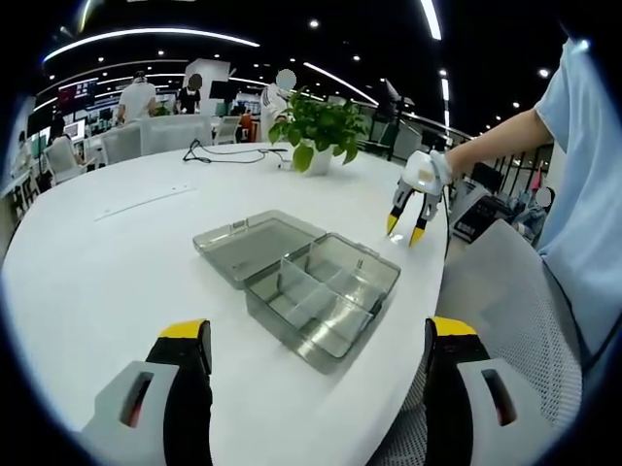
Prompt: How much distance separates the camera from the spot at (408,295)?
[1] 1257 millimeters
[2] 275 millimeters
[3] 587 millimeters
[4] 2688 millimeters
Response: 2

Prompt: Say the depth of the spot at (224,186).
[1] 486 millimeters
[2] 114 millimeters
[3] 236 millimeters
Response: 1

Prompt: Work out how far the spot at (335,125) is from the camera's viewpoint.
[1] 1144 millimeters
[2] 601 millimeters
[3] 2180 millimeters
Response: 2

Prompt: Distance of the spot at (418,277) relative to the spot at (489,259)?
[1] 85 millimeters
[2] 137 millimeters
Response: 2

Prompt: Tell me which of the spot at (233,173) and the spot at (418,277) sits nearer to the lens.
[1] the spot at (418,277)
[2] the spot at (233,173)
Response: 1

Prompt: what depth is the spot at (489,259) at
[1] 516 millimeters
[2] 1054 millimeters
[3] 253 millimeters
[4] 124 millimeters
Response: 3

